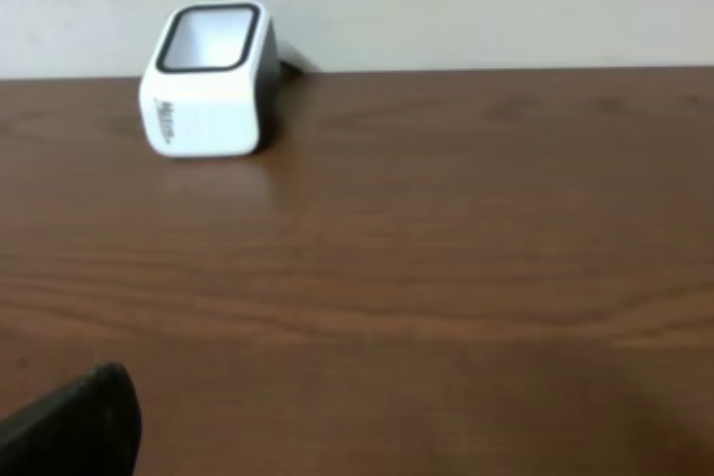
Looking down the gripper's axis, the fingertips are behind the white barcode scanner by 0.39 m.
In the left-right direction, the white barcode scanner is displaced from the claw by 0.17 m to the left.
